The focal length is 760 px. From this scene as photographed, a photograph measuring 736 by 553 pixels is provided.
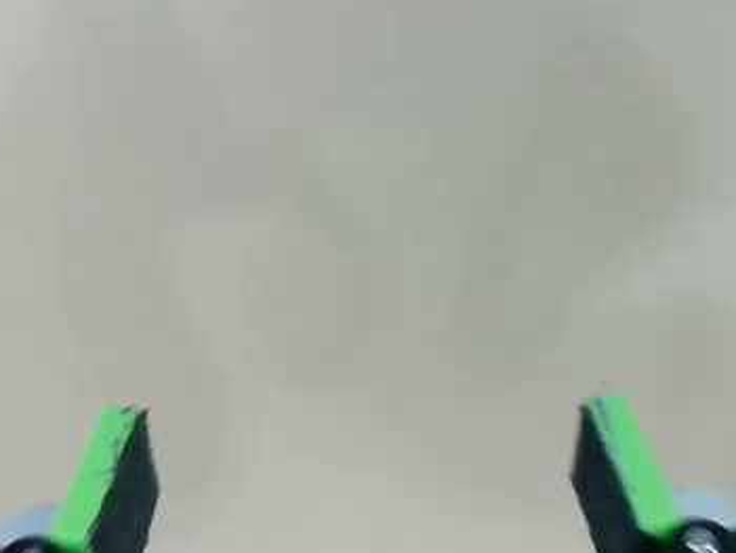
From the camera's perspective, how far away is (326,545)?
375 millimetres

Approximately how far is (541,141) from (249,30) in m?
0.17

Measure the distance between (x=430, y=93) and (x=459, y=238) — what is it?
78 mm

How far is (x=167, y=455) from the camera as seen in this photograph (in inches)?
14.19

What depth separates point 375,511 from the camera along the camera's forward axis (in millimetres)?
381

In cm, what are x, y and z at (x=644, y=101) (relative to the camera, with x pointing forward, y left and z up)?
(41.7, -16.1, 9.9)

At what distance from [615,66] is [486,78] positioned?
0.08 metres

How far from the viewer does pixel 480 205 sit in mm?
395

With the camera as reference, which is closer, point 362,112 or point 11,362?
point 11,362

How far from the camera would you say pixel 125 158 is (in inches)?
14.17

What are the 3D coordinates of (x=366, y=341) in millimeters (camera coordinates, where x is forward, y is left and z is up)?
(382, 1, -33)

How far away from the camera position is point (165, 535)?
14.13 inches

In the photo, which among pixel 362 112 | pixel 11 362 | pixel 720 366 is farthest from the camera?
pixel 720 366

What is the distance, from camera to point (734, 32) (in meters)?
0.43

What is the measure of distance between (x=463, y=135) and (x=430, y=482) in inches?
7.17

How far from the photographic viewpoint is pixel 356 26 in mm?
384

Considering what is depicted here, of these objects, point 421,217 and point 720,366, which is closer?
point 421,217

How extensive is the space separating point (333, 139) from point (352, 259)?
0.06m

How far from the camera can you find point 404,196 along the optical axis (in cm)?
38.7

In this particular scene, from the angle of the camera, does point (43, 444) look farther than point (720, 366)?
No

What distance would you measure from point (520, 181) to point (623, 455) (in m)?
0.29

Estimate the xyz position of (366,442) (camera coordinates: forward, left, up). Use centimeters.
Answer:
(38.1, 0.1, -8.4)

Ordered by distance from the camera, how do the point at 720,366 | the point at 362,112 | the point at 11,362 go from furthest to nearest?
the point at 720,366, the point at 362,112, the point at 11,362
